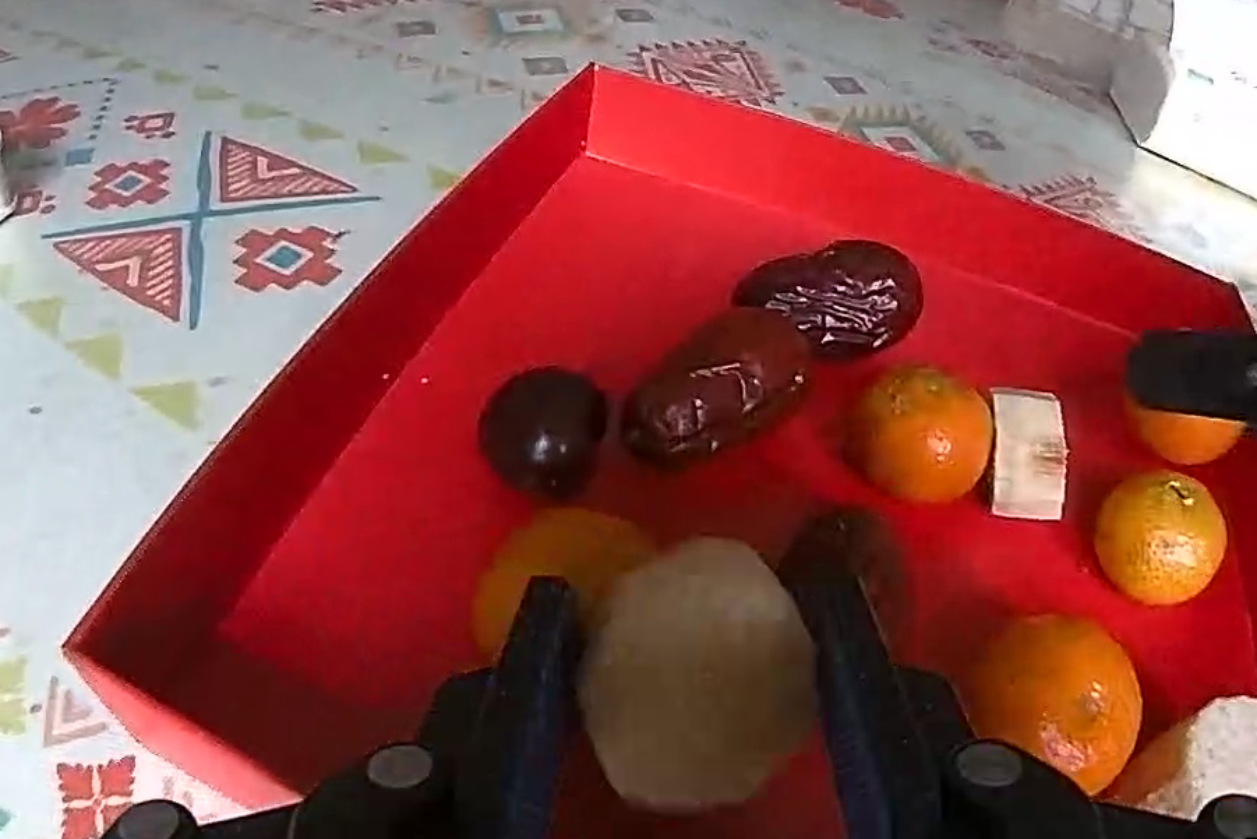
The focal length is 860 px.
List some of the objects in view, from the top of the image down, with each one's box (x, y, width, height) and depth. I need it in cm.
dried red date: [732, 240, 192, 119]; 21.6 cm
dried red date: [622, 309, 189, 159]; 18.6 cm
small orange fruit: [848, 366, 145, 138]; 18.4 cm
dark round fruit: [477, 367, 133, 133]; 16.8 cm
small orange fruit: [1094, 472, 134, 134]; 17.3 cm
small orange fruit: [472, 507, 184, 155]; 13.6 cm
small orange fruit: [960, 616, 183, 180]; 13.2 cm

